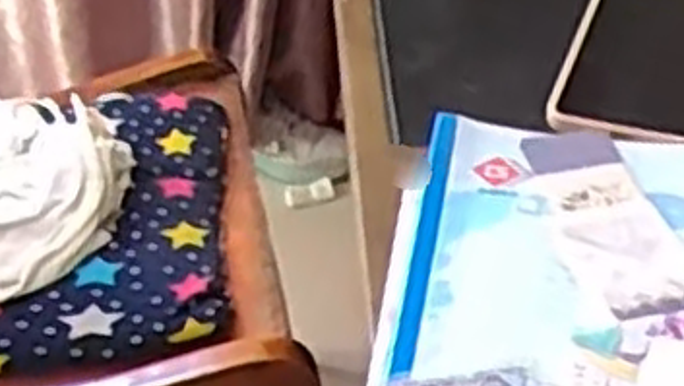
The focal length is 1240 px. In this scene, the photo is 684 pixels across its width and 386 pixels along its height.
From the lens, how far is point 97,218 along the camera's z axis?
3.650 feet

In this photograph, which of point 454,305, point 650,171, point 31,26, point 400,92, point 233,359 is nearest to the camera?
point 454,305

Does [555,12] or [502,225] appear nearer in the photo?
[502,225]

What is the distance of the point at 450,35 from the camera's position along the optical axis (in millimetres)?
730

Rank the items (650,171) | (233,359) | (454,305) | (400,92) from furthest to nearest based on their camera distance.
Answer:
(233,359), (400,92), (650,171), (454,305)

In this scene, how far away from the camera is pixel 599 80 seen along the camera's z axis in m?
0.678

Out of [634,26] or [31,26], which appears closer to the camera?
[634,26]

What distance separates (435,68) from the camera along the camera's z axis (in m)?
0.703

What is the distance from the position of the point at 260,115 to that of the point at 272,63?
0.082m

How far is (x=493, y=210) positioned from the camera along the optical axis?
21.47 inches

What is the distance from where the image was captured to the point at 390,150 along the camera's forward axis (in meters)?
0.648

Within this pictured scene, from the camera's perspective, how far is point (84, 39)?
179.7 centimetres

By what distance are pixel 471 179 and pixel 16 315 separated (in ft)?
1.952

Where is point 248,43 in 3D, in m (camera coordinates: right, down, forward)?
(-0.130, -0.209, 1.738)

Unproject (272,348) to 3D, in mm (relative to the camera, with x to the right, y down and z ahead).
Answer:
(-57, 127, 1017)

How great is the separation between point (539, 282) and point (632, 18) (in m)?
0.266

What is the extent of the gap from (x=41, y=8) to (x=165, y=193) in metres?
0.732

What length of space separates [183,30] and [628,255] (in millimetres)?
1363

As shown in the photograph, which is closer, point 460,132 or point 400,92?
point 460,132

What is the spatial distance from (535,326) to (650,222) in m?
0.080

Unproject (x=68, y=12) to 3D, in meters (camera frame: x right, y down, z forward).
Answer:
(-0.397, -0.262, 1.792)

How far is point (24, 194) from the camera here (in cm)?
112.6

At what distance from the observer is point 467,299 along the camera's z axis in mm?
504
